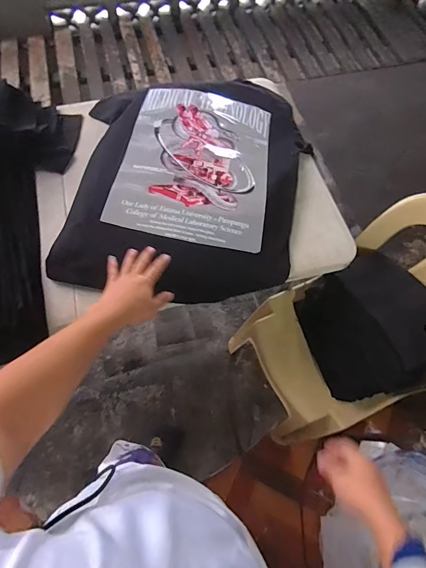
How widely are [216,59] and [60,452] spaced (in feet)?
8.13

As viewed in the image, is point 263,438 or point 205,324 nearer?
point 263,438

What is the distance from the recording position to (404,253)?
179.3cm

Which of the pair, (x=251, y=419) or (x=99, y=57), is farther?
(x=99, y=57)

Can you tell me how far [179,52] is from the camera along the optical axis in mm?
2342

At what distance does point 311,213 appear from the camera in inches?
32.67

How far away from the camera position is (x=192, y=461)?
1337 mm

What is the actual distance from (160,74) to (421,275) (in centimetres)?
206.5

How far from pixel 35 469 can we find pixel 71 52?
245.2 centimetres

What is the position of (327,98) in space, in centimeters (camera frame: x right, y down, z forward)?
(72.6, -117.7, 222.5)

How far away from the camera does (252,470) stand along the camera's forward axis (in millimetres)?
1339

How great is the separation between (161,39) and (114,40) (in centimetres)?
32.8

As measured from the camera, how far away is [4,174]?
2.334 feet

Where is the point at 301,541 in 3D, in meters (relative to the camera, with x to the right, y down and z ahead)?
(0.287, 0.840, 1.256)

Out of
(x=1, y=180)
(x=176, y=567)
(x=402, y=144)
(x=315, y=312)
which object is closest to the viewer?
(x=176, y=567)

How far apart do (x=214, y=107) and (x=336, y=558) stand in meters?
1.10

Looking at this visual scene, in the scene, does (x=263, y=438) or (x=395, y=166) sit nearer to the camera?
(x=263, y=438)

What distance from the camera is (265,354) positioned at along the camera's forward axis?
1086mm

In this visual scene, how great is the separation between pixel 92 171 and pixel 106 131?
0.14 metres

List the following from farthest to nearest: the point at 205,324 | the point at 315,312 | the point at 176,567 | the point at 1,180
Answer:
1. the point at 205,324
2. the point at 315,312
3. the point at 1,180
4. the point at 176,567

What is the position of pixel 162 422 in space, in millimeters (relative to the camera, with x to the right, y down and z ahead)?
(-193, 517, 1385)

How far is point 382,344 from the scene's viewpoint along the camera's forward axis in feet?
2.67

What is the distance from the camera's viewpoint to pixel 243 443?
1362 millimetres
